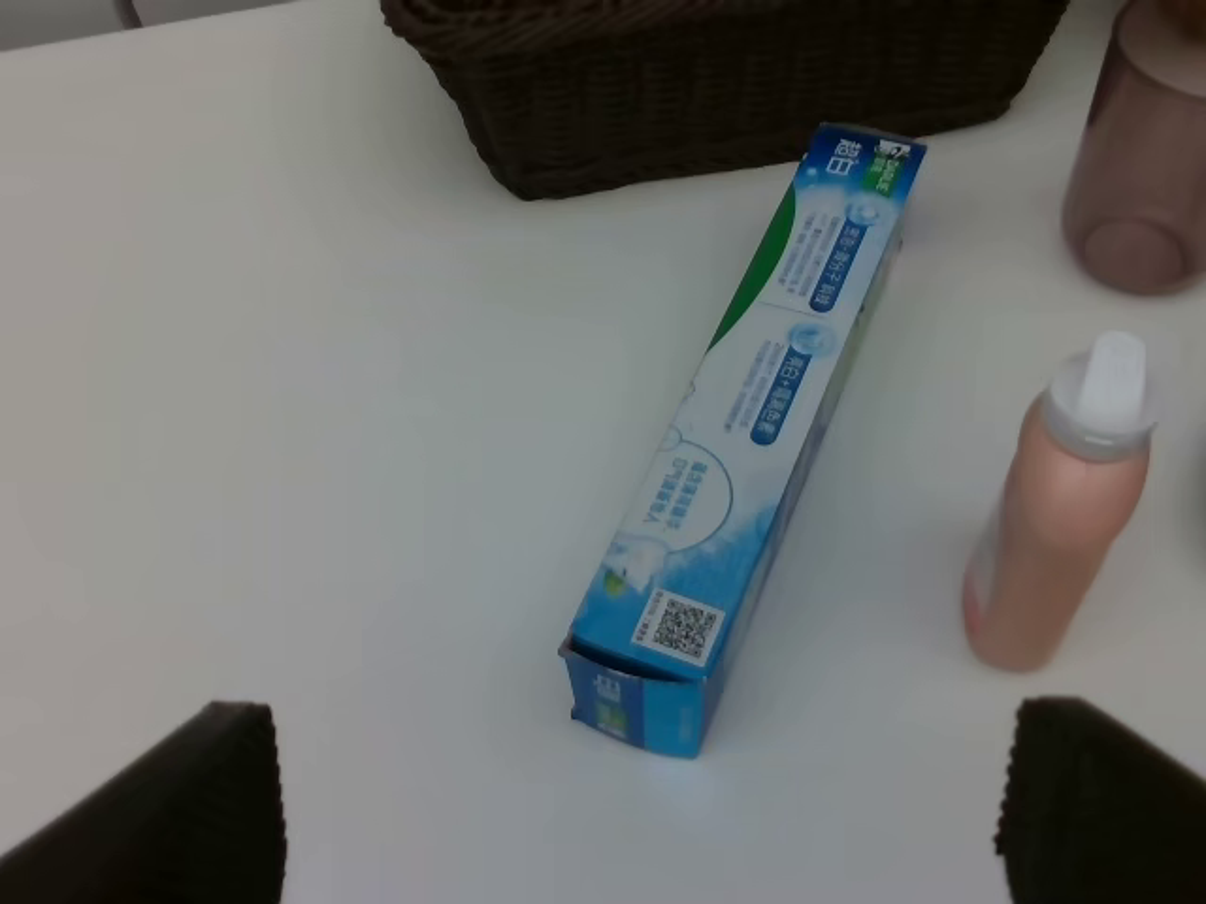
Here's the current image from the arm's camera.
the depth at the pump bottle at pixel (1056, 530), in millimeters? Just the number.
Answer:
300
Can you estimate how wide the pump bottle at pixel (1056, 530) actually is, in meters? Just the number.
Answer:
0.032
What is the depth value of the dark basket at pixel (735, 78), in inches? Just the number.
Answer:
18.0
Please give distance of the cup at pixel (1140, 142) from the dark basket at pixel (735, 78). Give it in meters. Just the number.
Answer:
0.152
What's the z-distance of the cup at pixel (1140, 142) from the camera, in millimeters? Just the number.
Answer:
399
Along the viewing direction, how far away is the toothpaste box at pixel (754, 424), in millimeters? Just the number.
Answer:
354
